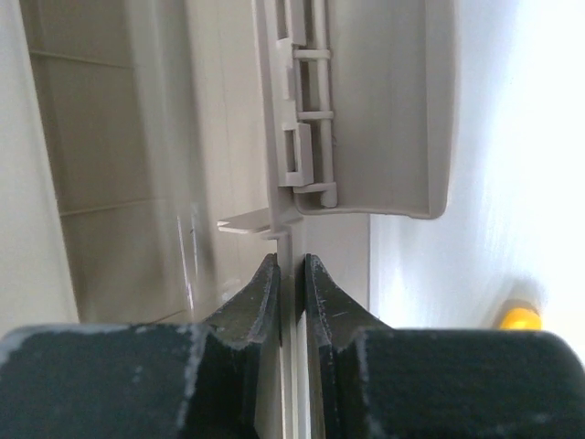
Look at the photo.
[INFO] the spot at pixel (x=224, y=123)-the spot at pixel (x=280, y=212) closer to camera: The spot at pixel (x=280, y=212).
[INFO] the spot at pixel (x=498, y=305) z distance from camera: 19 centimetres.
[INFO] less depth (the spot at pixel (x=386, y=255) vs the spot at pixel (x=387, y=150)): The spot at pixel (x=387, y=150).
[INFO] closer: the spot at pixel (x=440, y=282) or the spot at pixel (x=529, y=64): The spot at pixel (x=529, y=64).
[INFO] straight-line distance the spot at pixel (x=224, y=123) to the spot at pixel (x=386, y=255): 16 centimetres.
